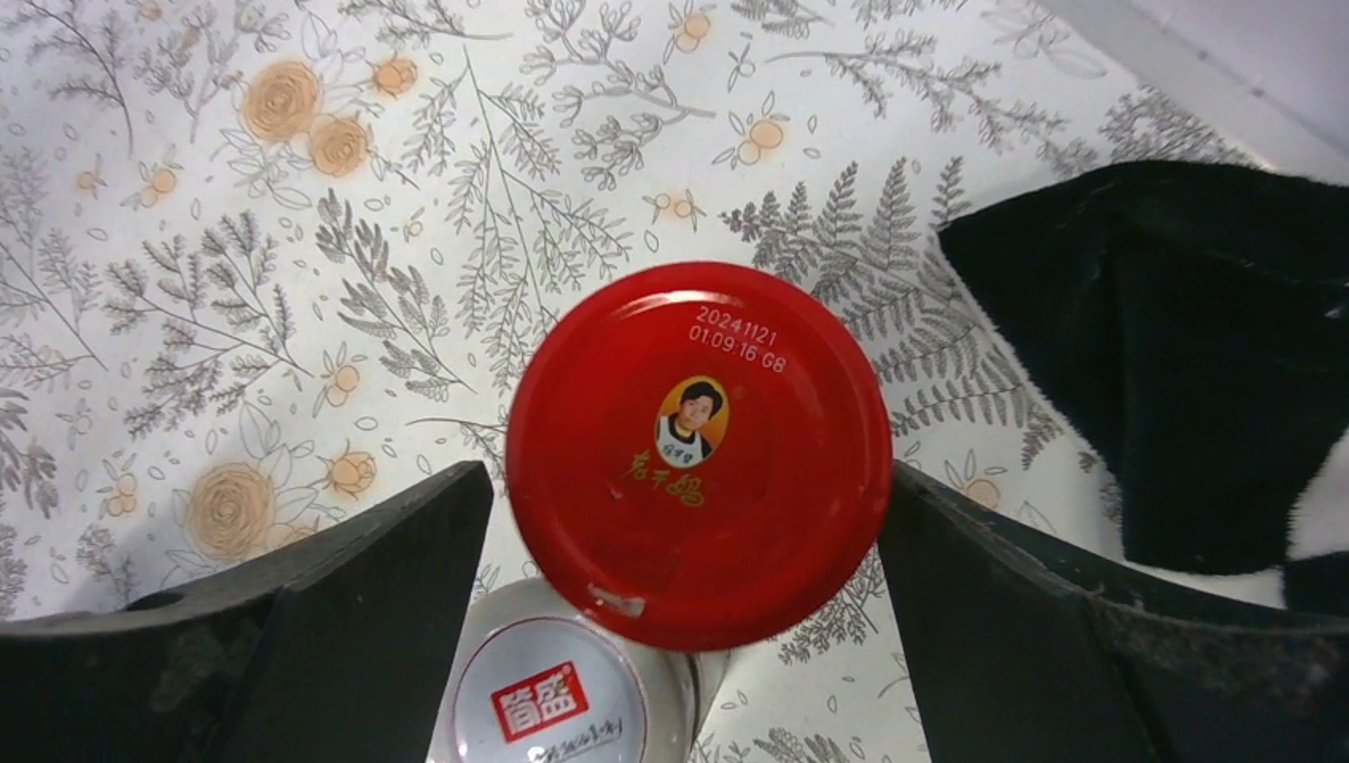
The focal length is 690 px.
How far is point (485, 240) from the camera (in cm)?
27.9
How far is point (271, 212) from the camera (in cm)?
29.8
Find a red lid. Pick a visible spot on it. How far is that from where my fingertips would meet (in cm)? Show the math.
Where the fingertips would meet: at (677, 474), depth ≈ 14.9 cm
Red lid: at (700, 433), depth ≈ 11.3 cm
Ahead = object depth − fingertip depth = 11.3 − 14.9 = -3.6 cm
Right of the fingertips ≈ 0.4 cm
Down from the fingertips ≈ -1.1 cm
Total distance = √(ahead² + right² + down²) = √((-3.6)² + 0.4² + (-1.1)²) = 3.8 cm
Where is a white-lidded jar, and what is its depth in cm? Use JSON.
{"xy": [568, 695], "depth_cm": 14.8}
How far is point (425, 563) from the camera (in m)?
0.12
